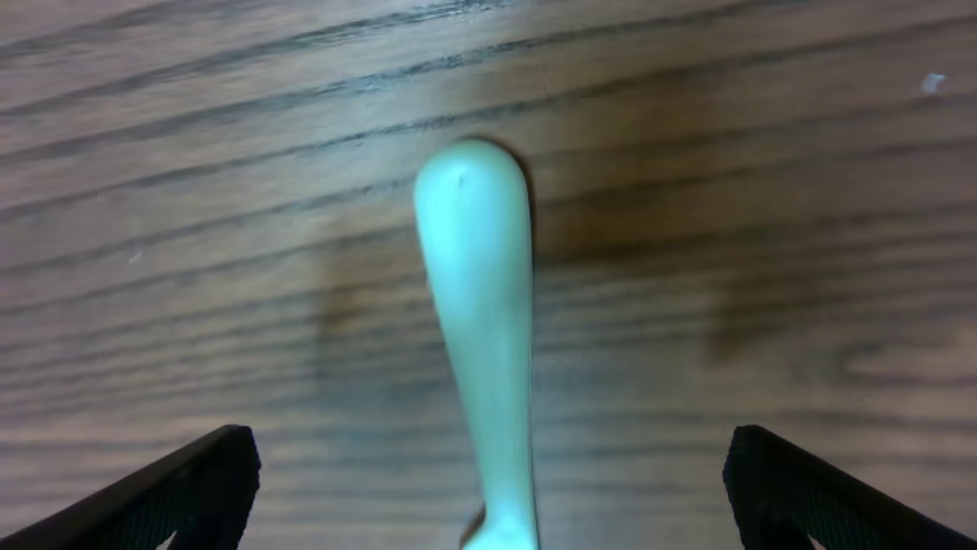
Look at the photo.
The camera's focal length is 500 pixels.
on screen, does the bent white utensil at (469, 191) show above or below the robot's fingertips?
above
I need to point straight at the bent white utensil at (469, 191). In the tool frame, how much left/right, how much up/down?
left 0.1 inches / up 1.8 inches
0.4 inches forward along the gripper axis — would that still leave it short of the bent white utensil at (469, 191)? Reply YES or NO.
YES
